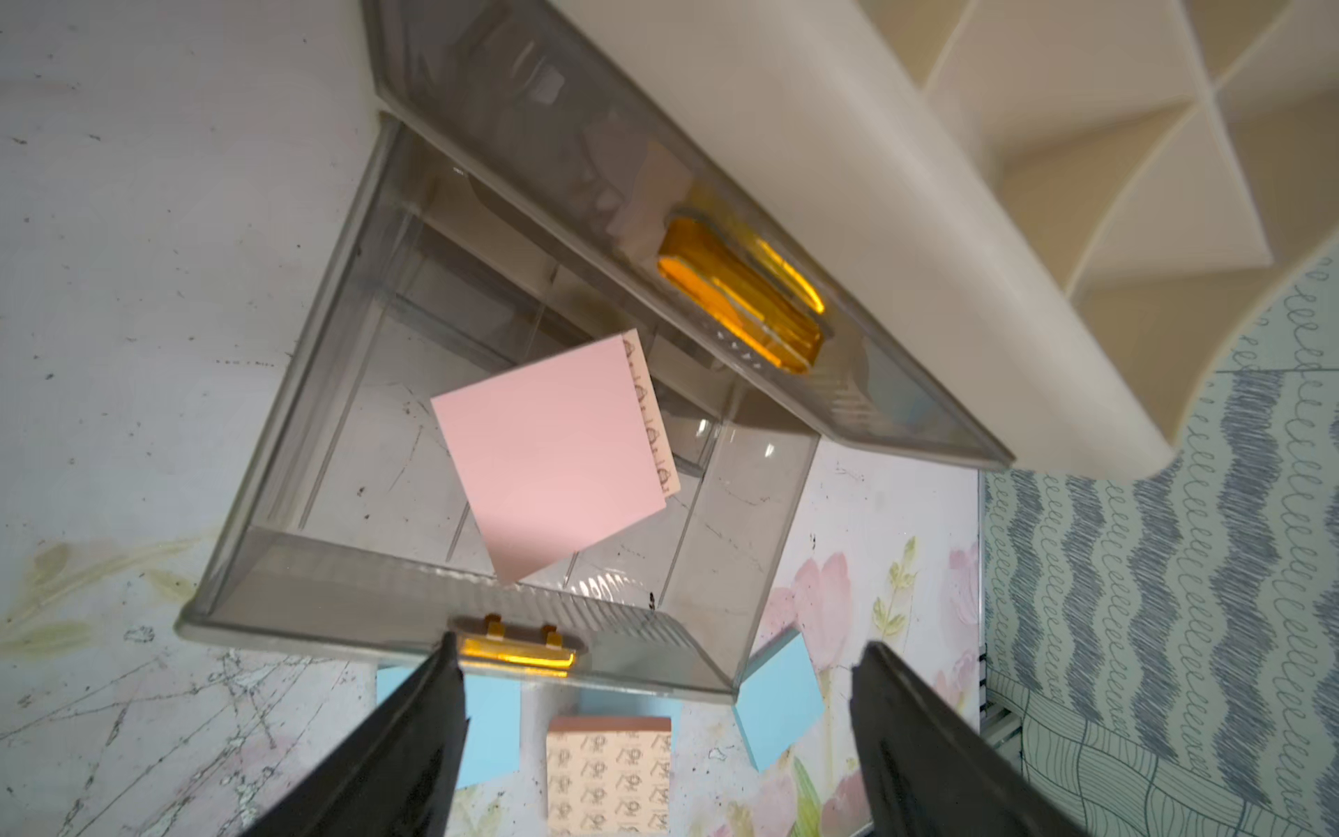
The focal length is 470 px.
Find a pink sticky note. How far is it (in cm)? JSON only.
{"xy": [541, 428], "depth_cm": 18.5}
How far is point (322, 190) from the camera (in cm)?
24.4
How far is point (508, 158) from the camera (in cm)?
11.6
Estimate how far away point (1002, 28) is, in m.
0.09
